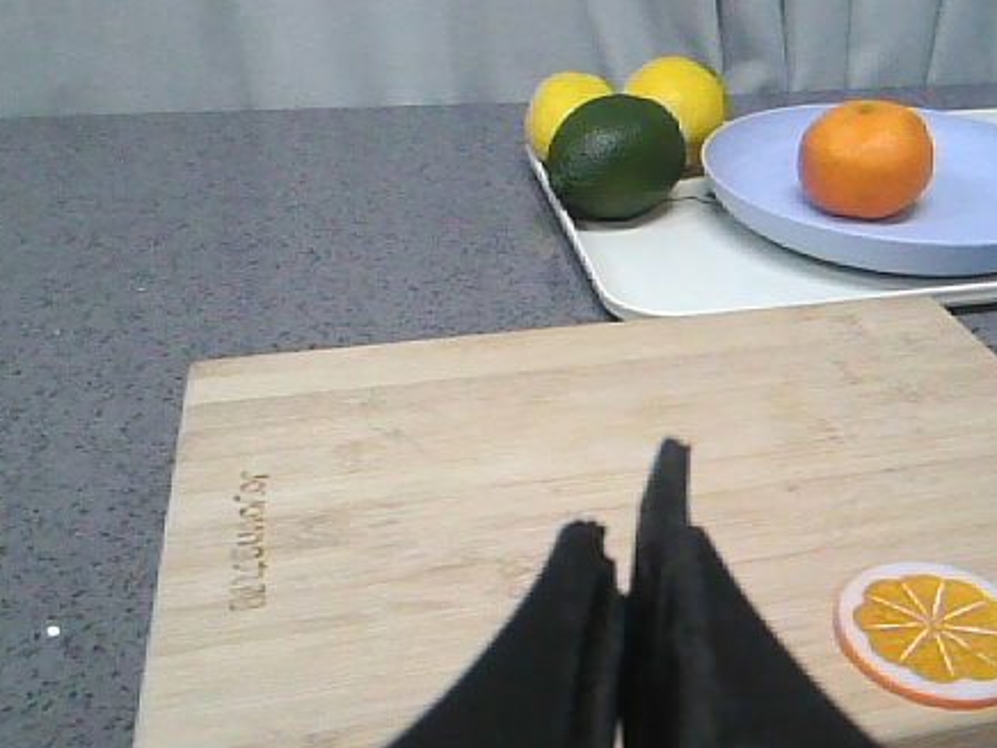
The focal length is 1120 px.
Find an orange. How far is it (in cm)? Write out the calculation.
Position in the image: (867, 149)
Opposite edges: (799, 158), (931, 158)
Apparent span = 931 - 799 = 132 px
Physical span ~ 7.0 cm
Distance from the camera = focal length * physical span / apparent span = 1120 * 7.0 / 132 = 59.4 cm
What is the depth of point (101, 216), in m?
0.619
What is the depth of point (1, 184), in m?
0.657
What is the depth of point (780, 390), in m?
0.451
